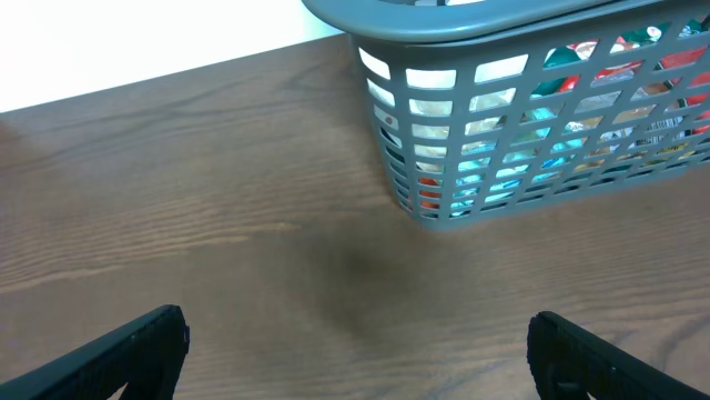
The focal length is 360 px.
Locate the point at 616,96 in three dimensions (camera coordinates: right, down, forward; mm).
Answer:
(162, -65, 223)

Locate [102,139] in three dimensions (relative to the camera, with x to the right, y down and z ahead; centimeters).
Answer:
(-39.1, -9.4, 54.9)

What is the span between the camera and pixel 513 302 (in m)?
0.35

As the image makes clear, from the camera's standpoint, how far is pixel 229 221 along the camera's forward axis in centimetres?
43.9

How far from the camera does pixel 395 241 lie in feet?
1.30

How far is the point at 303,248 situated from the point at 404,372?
0.17m

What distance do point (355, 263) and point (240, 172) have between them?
0.673 feet

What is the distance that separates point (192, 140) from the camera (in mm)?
522

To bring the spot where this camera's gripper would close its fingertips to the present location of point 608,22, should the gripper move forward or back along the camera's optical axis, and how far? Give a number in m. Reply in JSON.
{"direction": "forward", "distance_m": 0.063}

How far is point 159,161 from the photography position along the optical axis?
19.99 inches

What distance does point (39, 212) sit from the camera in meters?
0.49

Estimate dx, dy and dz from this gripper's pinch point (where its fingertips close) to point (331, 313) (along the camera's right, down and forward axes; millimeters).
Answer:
(-25, 81, 270)

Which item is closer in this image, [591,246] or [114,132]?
[591,246]

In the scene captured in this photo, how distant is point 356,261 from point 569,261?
21.7 cm

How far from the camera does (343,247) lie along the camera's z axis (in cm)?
40.2

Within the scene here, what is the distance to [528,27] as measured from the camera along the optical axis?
0.458ft

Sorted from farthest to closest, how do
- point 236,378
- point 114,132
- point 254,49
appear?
point 254,49
point 114,132
point 236,378

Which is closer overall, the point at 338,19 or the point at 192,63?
the point at 338,19

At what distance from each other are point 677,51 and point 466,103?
110 mm

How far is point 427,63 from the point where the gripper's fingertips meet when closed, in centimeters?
12.8

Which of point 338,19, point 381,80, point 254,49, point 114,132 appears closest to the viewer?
point 338,19

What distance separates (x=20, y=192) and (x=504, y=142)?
0.64 metres

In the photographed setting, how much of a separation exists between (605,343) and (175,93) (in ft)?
2.13

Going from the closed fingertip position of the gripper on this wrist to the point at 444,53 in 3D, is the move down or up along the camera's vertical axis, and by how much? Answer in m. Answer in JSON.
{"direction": "up", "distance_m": 0.101}

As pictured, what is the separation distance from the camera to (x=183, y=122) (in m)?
0.54

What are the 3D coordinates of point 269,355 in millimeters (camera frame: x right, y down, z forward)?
(-86, 151, 352)

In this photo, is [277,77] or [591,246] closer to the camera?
[591,246]
